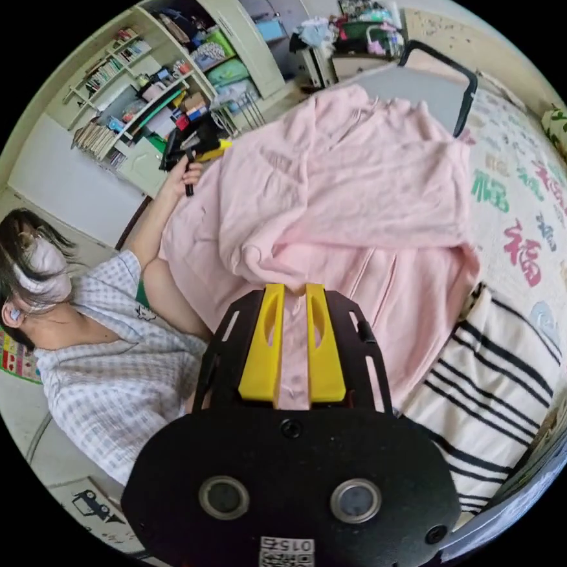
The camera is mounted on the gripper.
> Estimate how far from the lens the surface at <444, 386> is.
15.1 centimeters
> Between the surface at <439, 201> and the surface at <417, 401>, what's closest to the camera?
the surface at <417, 401>
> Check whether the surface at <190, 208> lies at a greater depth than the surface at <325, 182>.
yes
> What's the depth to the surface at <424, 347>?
17.6 centimeters
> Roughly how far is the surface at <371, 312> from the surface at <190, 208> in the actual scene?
45.0 centimeters
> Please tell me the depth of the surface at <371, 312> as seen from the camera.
20.4 centimeters
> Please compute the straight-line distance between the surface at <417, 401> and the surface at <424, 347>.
7.4 centimeters
